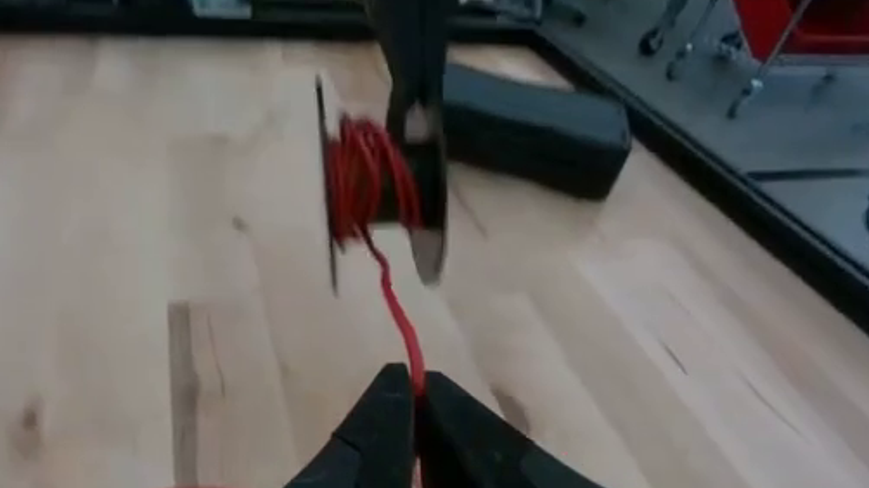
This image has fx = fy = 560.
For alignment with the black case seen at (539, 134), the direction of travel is right.
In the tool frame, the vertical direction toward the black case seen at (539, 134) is up.
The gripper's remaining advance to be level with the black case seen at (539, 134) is 27 cm.
